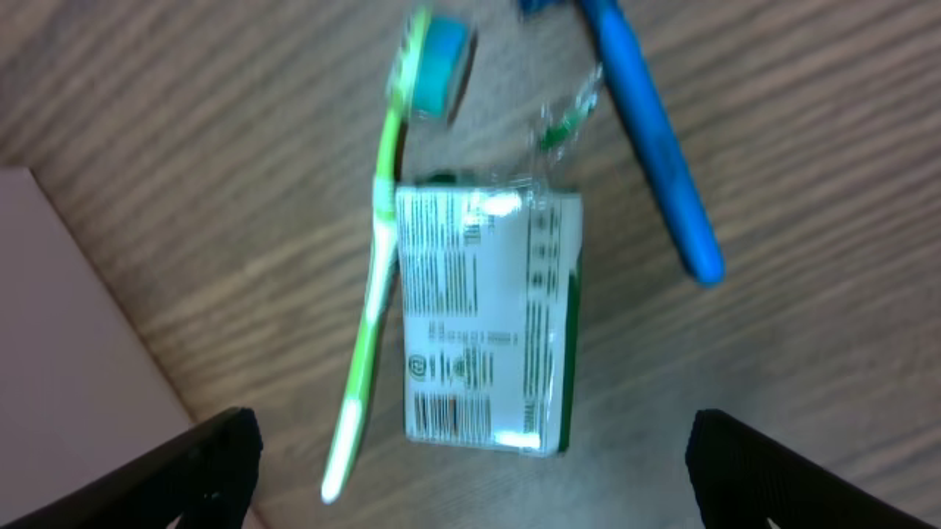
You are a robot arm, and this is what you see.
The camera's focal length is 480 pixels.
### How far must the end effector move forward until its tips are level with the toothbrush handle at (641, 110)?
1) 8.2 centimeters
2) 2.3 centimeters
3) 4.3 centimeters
1

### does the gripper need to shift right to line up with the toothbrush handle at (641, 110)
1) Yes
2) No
1

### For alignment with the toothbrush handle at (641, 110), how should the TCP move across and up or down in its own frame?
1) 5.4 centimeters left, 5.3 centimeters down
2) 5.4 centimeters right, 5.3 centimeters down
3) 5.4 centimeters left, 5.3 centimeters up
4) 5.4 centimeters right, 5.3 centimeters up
4

